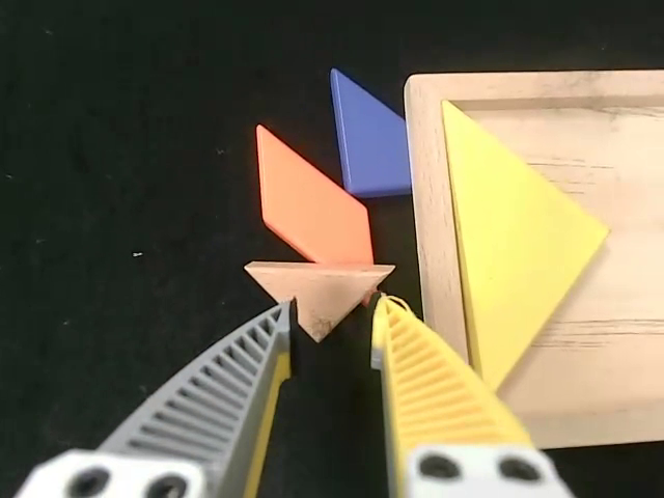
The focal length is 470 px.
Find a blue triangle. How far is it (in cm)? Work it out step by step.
Position in the image: (371, 137)
Edges: (337, 135), (405, 126)
Apparent span = sqrt((405 - 337)^2 + (135 - 126)^2) = 69 px
Real span: about 2.4 cm
Depth = focal length * real span / apparent span = 470 * 2.4 / 69 = 16.3 cm
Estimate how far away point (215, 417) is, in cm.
9.0
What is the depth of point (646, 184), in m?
0.165
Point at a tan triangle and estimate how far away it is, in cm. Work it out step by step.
Position in the image: (328, 291)
Edges: (317, 340), (319, 264)
Apparent span = sqrt((319 - 317)^2 + (340 - 264)^2) = 76 px
Real span: about 2.5 cm
Depth = focal length * real span / apparent span = 470 * 2.5 / 76 = 15.5 cm
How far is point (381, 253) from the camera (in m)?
0.160
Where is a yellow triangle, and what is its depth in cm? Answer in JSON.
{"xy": [526, 239], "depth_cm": 15.1}
